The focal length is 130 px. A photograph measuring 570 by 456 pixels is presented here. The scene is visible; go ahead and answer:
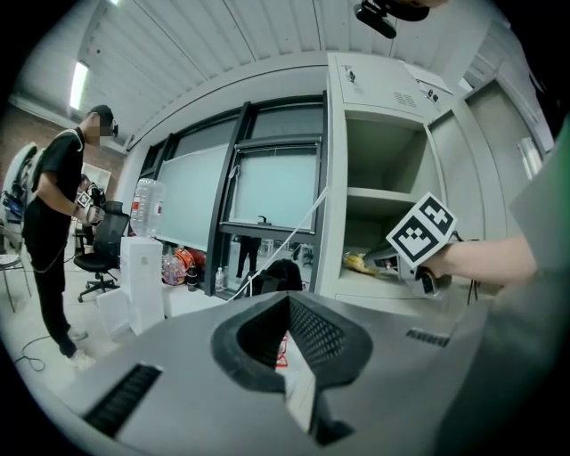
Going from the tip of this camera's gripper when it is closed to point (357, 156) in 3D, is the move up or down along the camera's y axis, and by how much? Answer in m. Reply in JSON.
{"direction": "up", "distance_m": 0.341}

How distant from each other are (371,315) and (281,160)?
127.6 cm

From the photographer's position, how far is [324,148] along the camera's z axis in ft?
3.291

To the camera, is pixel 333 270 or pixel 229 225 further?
pixel 229 225

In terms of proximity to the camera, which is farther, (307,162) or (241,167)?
(241,167)

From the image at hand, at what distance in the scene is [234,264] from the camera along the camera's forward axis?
1279mm

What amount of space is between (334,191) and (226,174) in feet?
3.938

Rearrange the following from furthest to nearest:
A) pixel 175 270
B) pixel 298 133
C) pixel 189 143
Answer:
pixel 189 143
pixel 298 133
pixel 175 270

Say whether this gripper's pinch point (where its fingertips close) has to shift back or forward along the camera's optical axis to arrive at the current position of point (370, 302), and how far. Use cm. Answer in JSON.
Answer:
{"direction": "forward", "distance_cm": 10.7}

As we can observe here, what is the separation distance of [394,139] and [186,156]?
2298 mm

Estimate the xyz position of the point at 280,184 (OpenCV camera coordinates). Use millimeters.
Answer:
(-51, -366, 1133)

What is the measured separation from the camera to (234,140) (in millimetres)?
1197

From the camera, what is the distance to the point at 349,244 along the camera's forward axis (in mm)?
602

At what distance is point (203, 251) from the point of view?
4.107 feet

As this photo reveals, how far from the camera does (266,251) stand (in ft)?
3.810

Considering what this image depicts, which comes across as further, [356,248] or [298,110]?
[298,110]

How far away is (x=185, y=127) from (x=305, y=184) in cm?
232.9

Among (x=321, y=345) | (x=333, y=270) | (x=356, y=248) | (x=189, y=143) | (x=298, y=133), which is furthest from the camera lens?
(x=189, y=143)

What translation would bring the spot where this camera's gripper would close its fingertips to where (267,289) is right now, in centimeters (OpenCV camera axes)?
(-10.7, 28.6, 57.5)

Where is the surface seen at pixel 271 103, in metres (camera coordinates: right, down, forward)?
(-0.176, -1.474, 1.262)

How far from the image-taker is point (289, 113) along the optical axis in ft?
4.196

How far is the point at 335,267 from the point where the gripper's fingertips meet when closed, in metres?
0.159

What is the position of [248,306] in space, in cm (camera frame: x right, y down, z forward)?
(-2.6, 5.5, 8.1)

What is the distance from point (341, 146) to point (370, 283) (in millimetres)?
298

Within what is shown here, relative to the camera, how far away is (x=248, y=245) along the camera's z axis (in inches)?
48.27

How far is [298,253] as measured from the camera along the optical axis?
1134 mm

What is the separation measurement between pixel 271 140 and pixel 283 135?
0.396 feet
